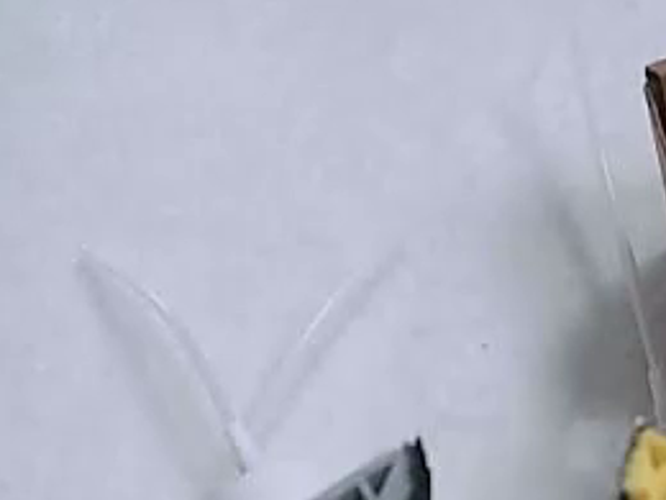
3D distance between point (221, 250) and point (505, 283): 77 mm.
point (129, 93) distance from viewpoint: 353 mm.
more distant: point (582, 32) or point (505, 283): Point (582, 32).
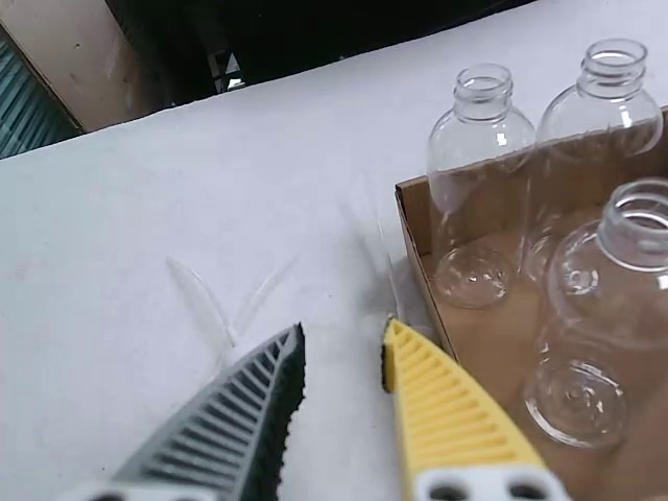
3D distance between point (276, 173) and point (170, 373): 155 mm.
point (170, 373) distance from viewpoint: 248 mm.
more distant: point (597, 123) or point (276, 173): Point (276, 173).
